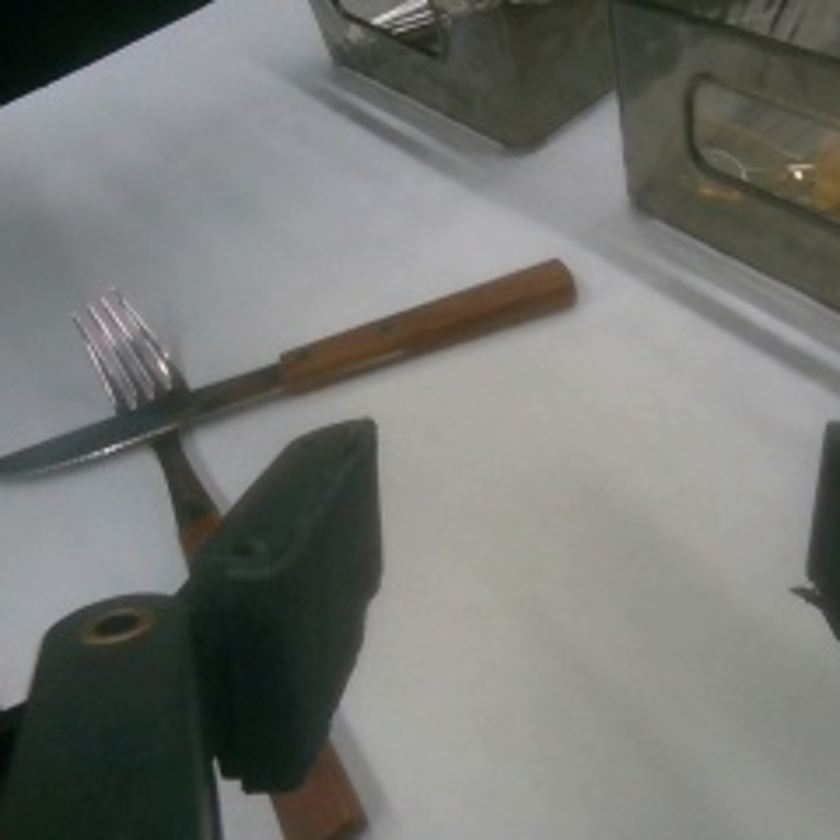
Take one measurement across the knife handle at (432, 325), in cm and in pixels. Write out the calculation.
Actual span ~ 9.8 cm
Endpoints: (278, 377), (570, 279)
Span in the image = sqrt((570 - 278)**2 + (377 - 279)**2) = 308 px
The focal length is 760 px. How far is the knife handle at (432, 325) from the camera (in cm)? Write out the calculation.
Depth = focal length * actual span / span in the image = 760 * 9.8 / 308 = 24.2 cm
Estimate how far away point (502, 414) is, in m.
0.228
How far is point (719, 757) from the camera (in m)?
0.162
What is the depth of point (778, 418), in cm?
20.9
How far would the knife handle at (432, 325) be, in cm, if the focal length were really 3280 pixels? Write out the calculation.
Depth = focal length * actual span / span in the image = 3280 * 9.8 / 308 = 104.4 cm
